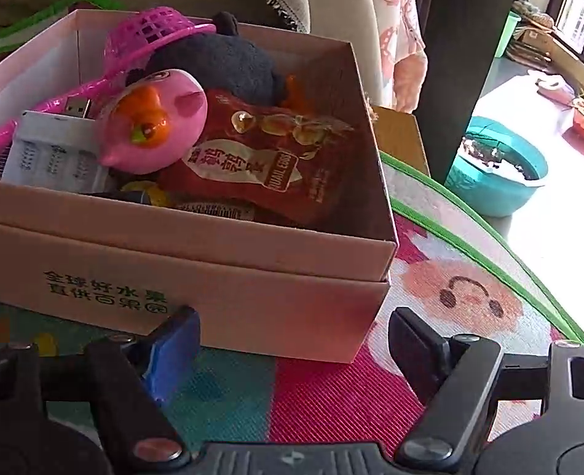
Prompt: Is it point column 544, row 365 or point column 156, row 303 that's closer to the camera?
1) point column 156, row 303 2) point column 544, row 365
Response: 2

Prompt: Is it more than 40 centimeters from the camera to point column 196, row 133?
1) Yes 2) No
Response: 2

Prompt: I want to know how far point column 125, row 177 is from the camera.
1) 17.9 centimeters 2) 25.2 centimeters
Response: 1

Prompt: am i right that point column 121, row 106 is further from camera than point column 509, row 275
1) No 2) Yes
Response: 1

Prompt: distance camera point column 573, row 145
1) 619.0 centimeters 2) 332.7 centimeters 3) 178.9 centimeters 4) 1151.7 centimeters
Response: 3

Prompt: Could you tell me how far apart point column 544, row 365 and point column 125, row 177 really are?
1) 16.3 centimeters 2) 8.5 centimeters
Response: 1

